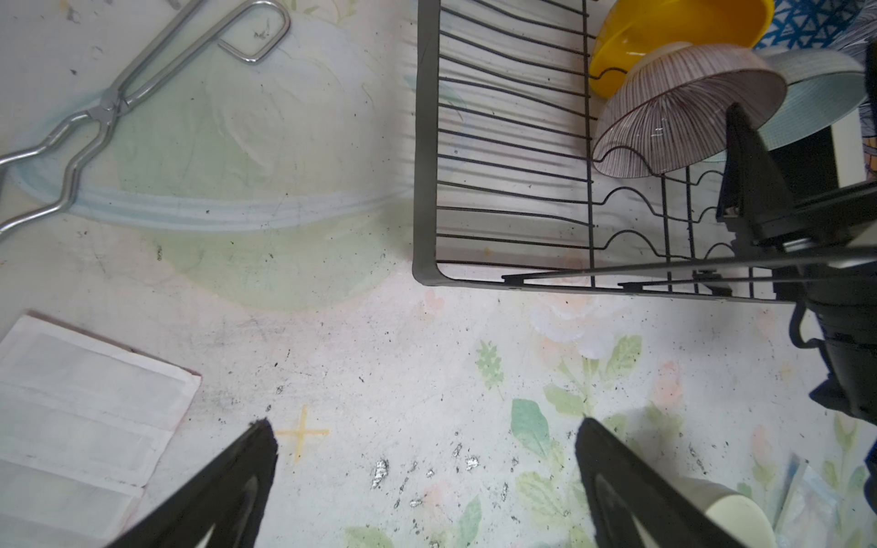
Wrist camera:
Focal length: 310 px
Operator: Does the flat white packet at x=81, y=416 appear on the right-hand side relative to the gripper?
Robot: no
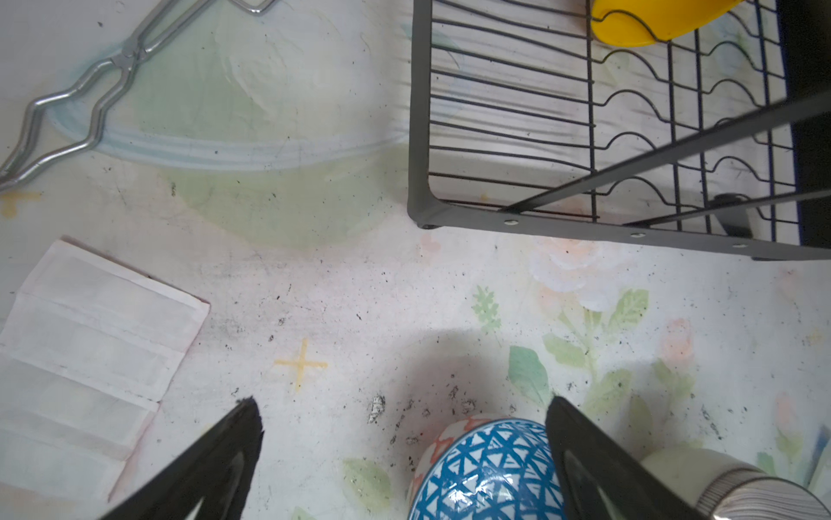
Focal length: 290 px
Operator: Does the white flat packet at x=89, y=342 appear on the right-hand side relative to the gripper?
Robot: no
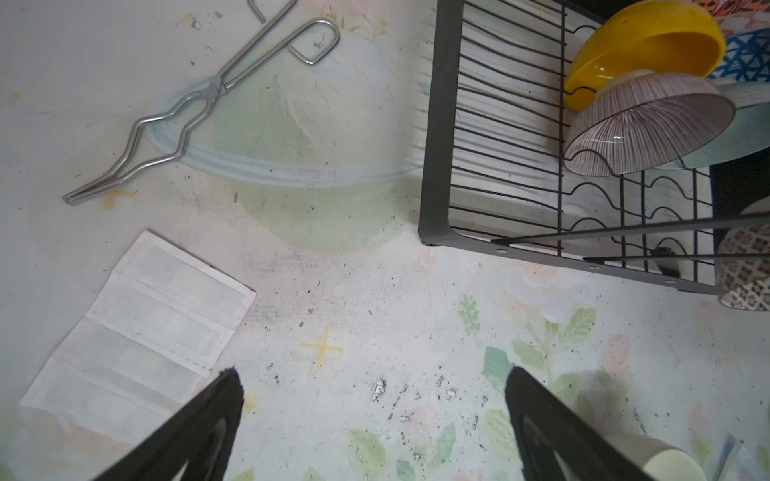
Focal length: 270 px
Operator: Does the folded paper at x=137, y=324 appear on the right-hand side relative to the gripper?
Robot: no
